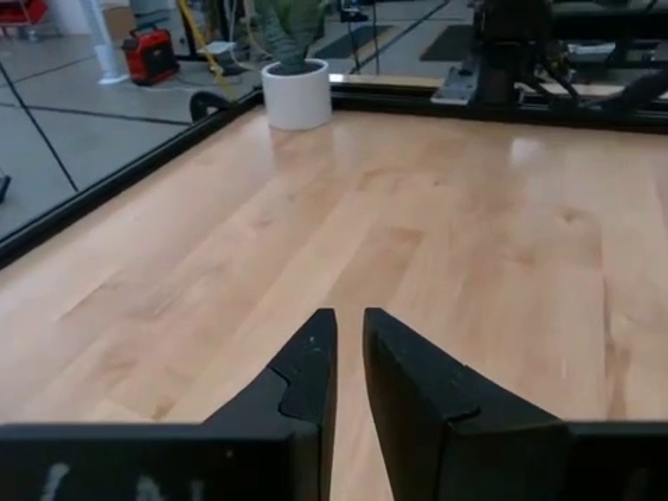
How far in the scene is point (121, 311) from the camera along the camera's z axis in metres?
0.353

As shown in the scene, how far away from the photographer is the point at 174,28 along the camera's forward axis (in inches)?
189.82

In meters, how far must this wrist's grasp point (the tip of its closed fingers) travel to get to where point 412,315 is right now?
0.229

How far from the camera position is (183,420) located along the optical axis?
0.268 m

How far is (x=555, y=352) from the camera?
0.297m

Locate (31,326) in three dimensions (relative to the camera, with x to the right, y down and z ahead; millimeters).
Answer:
(-242, 61, 343)

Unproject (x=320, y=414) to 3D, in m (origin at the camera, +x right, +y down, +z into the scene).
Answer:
(-0.002, 0.022, 0.062)

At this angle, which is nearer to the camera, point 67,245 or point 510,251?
point 510,251

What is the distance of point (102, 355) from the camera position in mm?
314

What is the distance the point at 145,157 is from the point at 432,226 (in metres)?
0.372

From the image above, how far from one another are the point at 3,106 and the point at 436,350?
485.7cm

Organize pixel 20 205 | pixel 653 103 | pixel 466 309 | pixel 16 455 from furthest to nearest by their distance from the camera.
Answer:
1. pixel 20 205
2. pixel 653 103
3. pixel 466 309
4. pixel 16 455

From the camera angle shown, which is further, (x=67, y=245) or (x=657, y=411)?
(x=67, y=245)

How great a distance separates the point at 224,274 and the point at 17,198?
2705 mm

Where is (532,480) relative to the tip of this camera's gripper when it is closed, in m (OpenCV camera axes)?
(0.014, 0.000, -0.070)

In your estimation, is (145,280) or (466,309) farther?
(145,280)

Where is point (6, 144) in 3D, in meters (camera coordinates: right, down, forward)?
(-2.399, -0.781, 3.141)

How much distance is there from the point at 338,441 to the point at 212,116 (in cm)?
55.2

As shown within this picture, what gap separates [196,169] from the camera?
56.5 centimetres

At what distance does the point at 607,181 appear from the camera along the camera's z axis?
0.471 metres

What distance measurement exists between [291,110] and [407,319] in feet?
1.322

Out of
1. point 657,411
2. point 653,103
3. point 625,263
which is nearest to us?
point 657,411

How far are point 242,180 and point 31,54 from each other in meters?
5.664

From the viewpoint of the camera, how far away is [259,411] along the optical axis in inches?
2.34

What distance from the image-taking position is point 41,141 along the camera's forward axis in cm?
313.2

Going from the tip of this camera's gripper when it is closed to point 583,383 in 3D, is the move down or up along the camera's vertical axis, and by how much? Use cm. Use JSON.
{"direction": "down", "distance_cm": 6.0}

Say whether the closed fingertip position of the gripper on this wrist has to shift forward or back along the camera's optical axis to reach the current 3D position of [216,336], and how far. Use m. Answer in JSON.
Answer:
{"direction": "forward", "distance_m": 0.216}
